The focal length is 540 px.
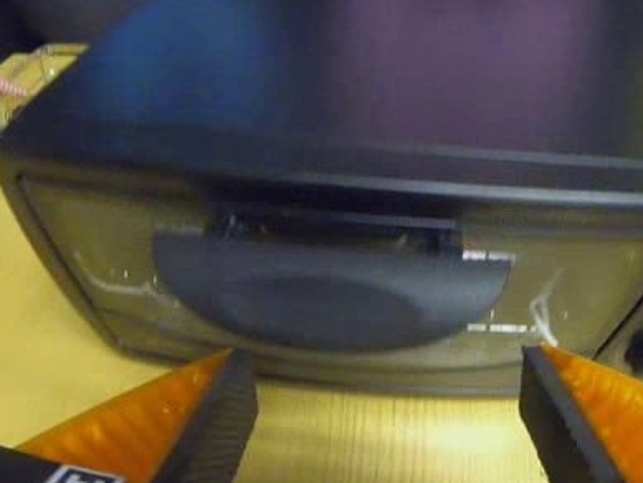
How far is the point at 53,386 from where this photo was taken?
0.945 ft

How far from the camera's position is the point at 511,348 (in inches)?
8.67

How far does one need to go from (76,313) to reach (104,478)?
27.1 cm

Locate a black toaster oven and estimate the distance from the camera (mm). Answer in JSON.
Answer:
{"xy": [371, 91], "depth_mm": 191}

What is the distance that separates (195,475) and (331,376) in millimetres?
174

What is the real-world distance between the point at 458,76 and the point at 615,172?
0.08 metres

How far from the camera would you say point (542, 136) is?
0.557ft

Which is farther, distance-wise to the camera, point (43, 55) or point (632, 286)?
point (43, 55)

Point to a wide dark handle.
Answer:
(331, 291)

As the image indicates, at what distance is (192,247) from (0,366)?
0.22 meters

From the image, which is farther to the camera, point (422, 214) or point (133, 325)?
point (133, 325)

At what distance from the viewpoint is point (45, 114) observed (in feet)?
0.60

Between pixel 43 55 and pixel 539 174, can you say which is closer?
pixel 539 174

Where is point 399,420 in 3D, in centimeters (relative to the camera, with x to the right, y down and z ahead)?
(3.8, 11.1, 27.2)

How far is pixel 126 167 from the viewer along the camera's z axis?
164mm

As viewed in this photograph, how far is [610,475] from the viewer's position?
0.08m

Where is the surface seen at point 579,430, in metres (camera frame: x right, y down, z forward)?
(0.053, 0.049, 0.101)

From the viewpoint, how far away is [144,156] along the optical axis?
16.4 cm

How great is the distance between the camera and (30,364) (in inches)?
11.71
